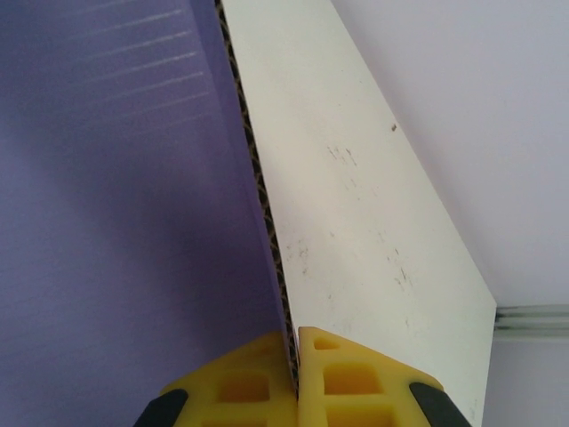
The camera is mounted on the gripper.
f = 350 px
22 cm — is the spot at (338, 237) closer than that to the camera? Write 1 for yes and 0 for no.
0
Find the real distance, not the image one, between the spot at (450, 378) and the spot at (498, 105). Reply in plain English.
The distance of the spot at (450, 378) from the spot at (498, 105) is about 31.6 cm.
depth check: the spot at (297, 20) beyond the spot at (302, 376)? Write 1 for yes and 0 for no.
1
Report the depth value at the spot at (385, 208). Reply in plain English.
The depth of the spot at (385, 208) is 39.0 cm.
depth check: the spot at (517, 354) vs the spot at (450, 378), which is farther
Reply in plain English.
Of the spot at (517, 354) and the spot at (450, 378), the one farther from the camera is the spot at (517, 354).
